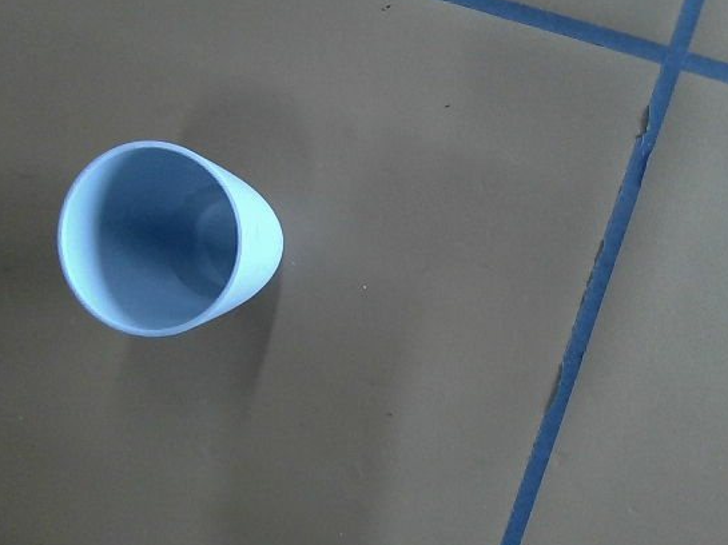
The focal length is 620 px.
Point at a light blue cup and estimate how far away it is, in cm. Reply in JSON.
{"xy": [167, 242], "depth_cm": 32.9}
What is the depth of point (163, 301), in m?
0.293
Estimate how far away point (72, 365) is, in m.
0.364
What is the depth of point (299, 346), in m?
0.353
